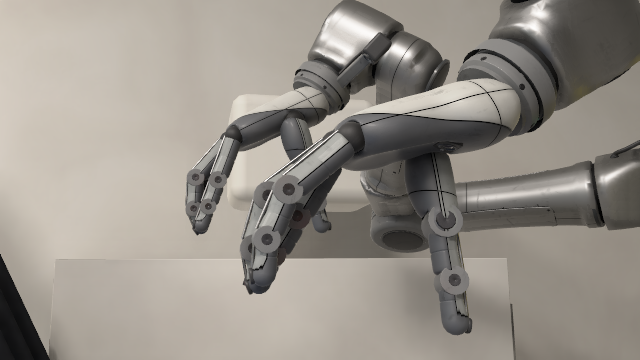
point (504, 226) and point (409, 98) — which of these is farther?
point (504, 226)

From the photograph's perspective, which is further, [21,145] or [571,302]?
[571,302]

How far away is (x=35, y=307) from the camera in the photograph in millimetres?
1323

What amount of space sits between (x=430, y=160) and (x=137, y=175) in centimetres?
115.4

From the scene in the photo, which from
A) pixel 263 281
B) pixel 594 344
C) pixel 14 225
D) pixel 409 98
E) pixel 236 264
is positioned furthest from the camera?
pixel 594 344

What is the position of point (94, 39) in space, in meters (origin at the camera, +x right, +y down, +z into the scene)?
(-0.551, -0.343, 1.454)

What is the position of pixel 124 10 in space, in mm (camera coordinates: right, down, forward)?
(-487, -422, 1482)

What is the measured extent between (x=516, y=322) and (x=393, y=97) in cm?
109.0

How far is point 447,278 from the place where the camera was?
0.362 metres

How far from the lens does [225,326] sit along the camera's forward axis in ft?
3.479

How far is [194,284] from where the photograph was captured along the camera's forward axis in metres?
1.062

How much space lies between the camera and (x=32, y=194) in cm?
136.3

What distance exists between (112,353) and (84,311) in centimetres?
8.6

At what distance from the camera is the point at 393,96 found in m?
0.655

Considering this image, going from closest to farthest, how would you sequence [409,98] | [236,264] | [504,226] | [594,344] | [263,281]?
[263,281] < [409,98] < [504,226] < [236,264] < [594,344]

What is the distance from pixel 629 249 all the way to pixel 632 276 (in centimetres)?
7.4

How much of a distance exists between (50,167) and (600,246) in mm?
1434

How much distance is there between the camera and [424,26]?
1644 millimetres

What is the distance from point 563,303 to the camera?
5.190 feet

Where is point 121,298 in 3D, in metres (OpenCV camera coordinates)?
(-0.345, 0.206, 1.034)

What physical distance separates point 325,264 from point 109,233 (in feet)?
1.858

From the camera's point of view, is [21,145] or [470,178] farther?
[470,178]

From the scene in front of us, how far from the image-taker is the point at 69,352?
1.002 m
